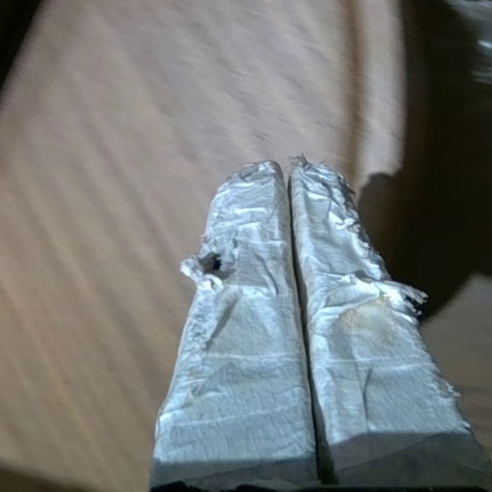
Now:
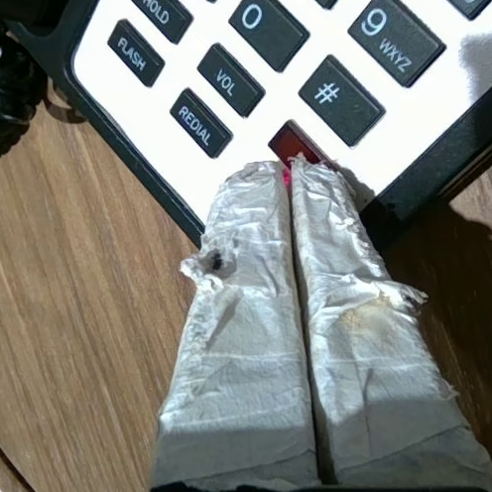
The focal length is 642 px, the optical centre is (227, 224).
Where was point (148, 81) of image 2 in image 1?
out of view
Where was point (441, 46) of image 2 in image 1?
out of view
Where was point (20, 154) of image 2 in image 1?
out of view
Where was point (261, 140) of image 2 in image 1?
out of view
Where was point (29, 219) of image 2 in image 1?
out of view
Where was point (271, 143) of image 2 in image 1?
out of view
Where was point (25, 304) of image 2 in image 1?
out of view
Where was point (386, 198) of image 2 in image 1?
out of view
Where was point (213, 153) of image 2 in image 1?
out of view
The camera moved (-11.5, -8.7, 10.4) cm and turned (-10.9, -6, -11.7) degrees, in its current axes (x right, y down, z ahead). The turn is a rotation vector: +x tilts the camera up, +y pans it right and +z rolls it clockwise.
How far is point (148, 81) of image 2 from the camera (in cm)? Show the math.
In image 1: out of view, so can't triangulate
Depth by eye ≈ 14.4 cm
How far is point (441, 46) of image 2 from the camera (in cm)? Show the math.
In image 1: out of view, so can't triangulate
Depth by eye ≈ 10.6 cm
